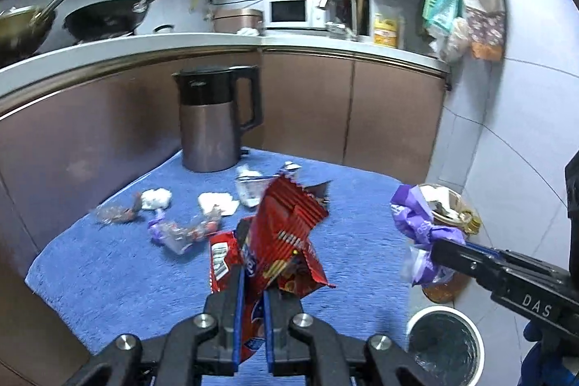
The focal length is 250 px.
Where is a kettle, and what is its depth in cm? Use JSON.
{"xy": [210, 127], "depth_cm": 54.2}
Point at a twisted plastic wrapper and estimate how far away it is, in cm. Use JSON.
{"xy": [411, 212], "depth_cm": 17.7}
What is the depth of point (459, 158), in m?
0.798
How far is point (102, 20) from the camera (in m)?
0.524
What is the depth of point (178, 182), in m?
0.557
